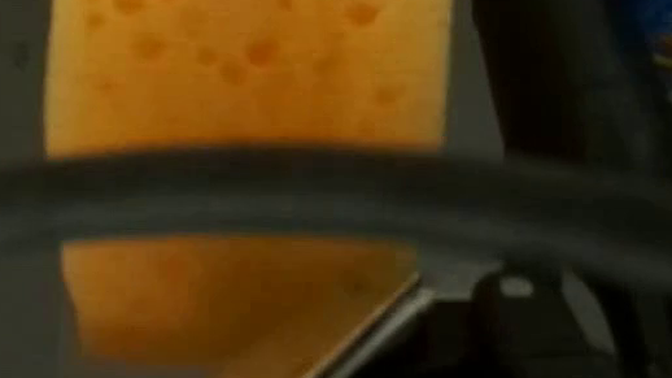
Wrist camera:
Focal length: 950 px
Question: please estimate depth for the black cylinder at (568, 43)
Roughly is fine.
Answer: 17 centimetres

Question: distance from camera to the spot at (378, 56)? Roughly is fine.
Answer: 14 centimetres

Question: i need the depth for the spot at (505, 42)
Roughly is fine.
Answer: 18 centimetres

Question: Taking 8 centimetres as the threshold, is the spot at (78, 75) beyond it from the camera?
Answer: yep

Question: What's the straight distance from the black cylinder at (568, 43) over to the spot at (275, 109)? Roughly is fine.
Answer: 6 centimetres

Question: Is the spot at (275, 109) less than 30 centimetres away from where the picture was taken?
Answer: yep

